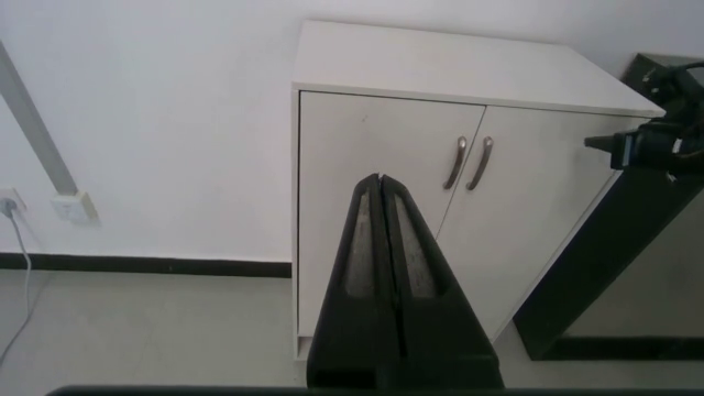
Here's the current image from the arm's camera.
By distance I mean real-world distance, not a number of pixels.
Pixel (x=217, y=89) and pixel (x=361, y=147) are 40.1 cm apart.
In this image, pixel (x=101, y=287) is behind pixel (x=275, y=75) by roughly 33.7 cm.
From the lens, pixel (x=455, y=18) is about 67.6 cm away.
